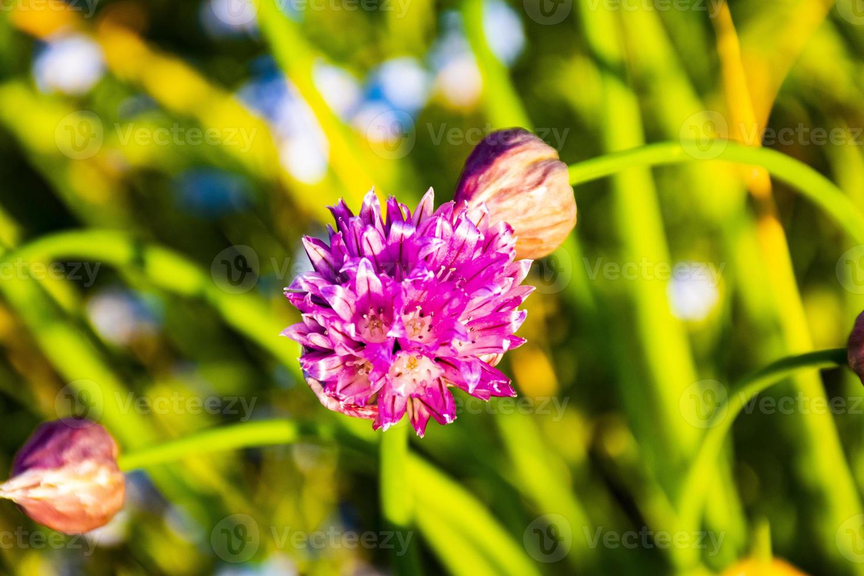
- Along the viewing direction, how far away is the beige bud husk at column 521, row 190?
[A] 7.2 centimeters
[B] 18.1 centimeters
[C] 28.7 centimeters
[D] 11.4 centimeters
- [D]
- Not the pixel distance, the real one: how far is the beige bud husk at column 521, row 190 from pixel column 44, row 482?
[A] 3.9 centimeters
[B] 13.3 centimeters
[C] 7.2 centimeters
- [C]
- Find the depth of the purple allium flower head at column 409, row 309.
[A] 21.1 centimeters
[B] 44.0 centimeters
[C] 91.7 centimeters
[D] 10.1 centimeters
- [D]
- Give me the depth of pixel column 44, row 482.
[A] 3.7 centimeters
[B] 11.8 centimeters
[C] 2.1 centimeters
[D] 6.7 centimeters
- [B]
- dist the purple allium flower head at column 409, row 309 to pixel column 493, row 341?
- 1.0 centimeters
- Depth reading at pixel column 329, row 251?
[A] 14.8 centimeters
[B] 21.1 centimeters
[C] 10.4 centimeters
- [C]
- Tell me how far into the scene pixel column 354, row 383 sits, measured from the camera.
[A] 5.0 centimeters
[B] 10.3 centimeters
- [B]
